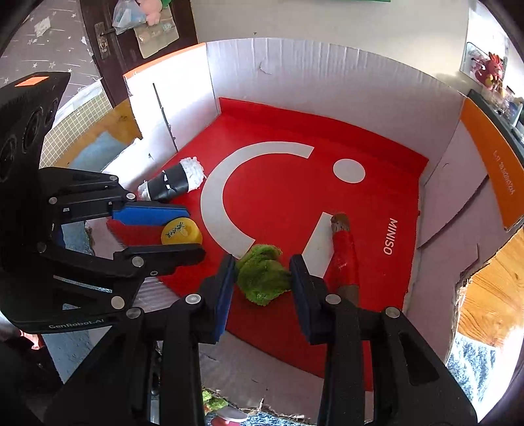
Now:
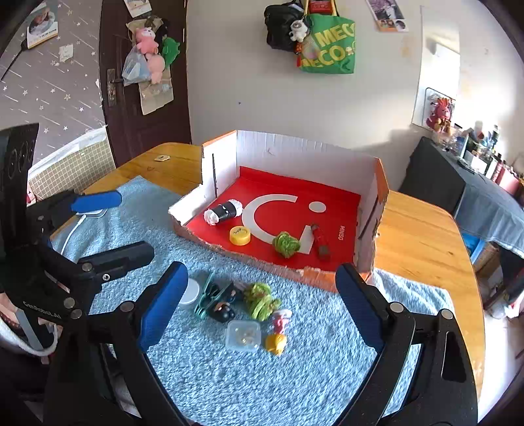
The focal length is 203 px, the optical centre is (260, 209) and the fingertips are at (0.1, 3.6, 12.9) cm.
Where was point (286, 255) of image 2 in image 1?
[259, 302]
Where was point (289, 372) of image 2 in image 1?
out of view
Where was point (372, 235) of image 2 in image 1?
[459, 284]
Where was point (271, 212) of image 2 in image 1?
[259, 180]
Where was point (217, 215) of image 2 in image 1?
[152, 193]
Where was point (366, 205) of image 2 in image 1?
[443, 186]
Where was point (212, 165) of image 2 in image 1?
[158, 103]
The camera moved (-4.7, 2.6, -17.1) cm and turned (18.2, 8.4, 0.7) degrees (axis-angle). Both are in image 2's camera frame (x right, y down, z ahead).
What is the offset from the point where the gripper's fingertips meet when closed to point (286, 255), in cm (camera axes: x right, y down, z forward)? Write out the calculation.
In image 1: (259, 302)
Lens distortion: small
With the camera's turn undone = (259, 302) rotated by (-18.2, -8.4, -0.7) degrees = (227, 399)
Parallax in y = 399 - 255 = 144 px
Pixels from centre = 399 - 209 = 190 px
Depth = (focal length · move down - pixels from centre · move ahead) / parallax = (203 · 2.6 - 190 · (-17.1)) / 144 = (527.8 - (-3249)) / 144 = 3776.8 / 144 = 26.2 cm
Right of the camera ≈ 3.4 cm
Down from the camera ≈ 6.1 cm
Offset = (right, down, depth) - fingertips = (3.4, 6.1, 26.2) - (0.1, 3.6, 12.9) = (3.3, 2.5, 13.3) cm
Would closing now pinch that exact spot? no
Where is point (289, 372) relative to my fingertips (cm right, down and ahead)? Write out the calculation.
In image 1: out of view, so can't triangulate
Depth by eye ≈ 15.1 cm
Right of the camera ≈ 2.9 cm
Down from the camera ≈ 16.2 cm
Offset = (right, down, depth) - fingertips = (2.9, 16.2, 15.1) - (0.1, 3.6, 12.9) = (2.8, 12.6, 2.2) cm
Would closing now pinch that exact spot? no
